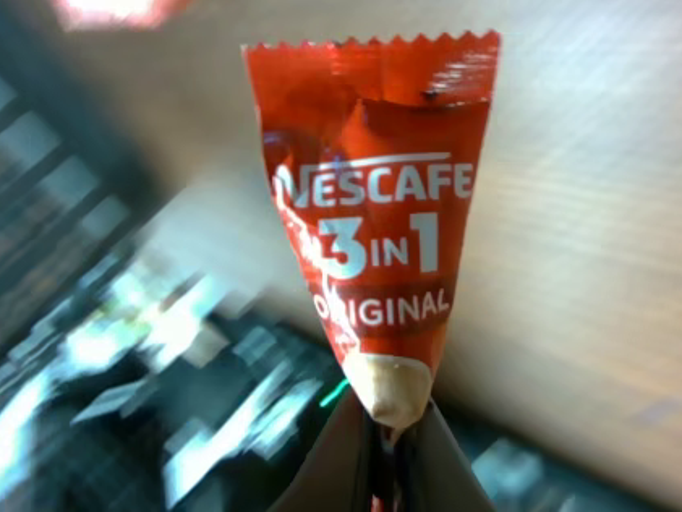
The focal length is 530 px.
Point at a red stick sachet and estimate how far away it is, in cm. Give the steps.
Location: (373, 107)
Edges: (371, 41), (392, 426)
Apparent size = √((392 − 371)² + (426 − 41)²) = 386 px
True size ≈ 5.4 cm
Distance = focal length × true size ÷ apparent size = 530 × 5.4 ÷ 386 = 7.4 cm
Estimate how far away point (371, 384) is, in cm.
7.5
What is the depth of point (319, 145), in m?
0.07
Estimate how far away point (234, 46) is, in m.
0.22
